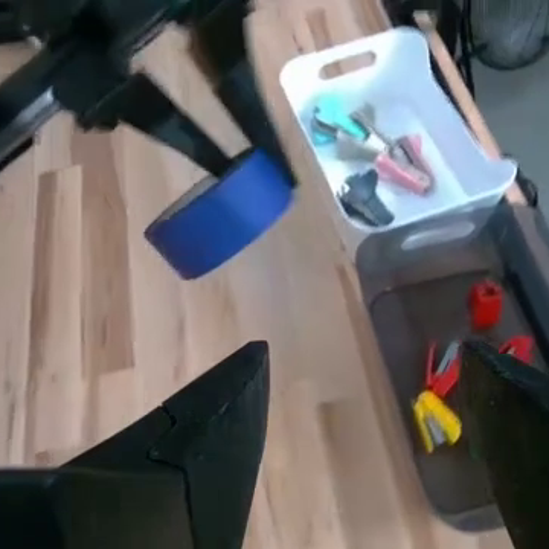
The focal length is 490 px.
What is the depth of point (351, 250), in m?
0.404
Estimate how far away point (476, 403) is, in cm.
9.6
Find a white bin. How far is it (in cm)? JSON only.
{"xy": [395, 84], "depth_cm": 48.2}
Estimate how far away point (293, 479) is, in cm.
35.1
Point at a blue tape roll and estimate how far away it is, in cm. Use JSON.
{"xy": [232, 206], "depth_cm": 18.2}
